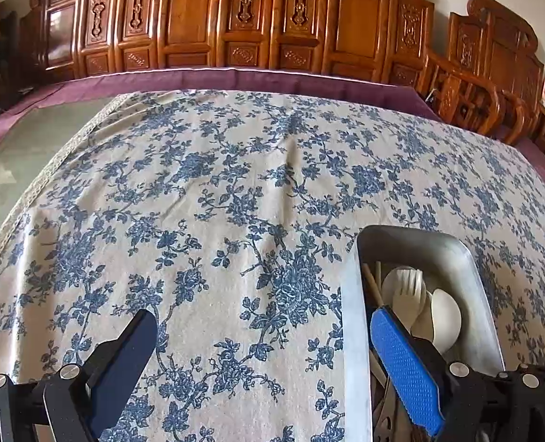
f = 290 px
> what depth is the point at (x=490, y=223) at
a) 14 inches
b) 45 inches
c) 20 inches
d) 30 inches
a)
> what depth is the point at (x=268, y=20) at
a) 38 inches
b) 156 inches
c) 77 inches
a)
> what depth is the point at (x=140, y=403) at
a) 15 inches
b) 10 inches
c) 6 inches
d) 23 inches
c)
